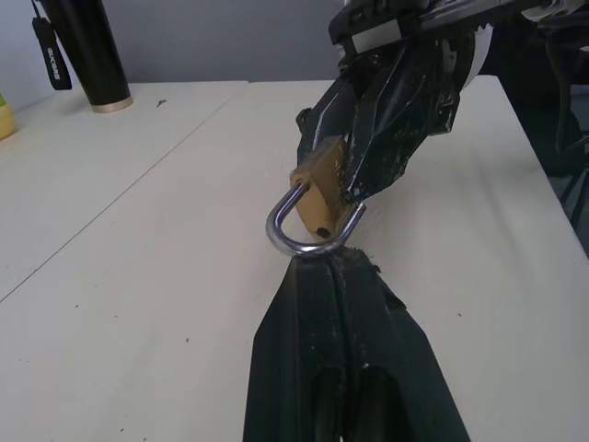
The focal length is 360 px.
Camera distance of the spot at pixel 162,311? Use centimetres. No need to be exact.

About 23 centimetres

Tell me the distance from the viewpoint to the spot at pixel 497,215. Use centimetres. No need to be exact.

About 26 centimetres

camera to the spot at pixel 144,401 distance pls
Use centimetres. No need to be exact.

About 18 centimetres

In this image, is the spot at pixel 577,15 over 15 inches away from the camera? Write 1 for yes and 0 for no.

0

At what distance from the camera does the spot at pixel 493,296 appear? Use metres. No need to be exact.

About 0.21 metres

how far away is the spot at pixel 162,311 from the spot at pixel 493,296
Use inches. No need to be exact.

About 8 inches

